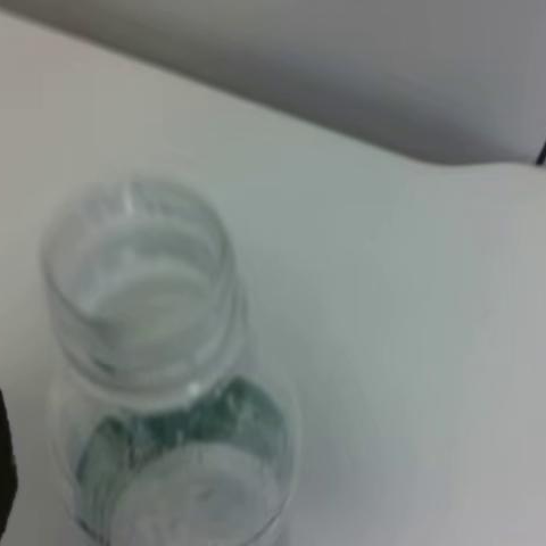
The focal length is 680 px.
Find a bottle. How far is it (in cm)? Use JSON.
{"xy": [173, 431], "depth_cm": 26.4}
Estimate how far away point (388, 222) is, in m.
0.32
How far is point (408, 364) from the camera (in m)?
0.28
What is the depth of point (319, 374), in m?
0.28
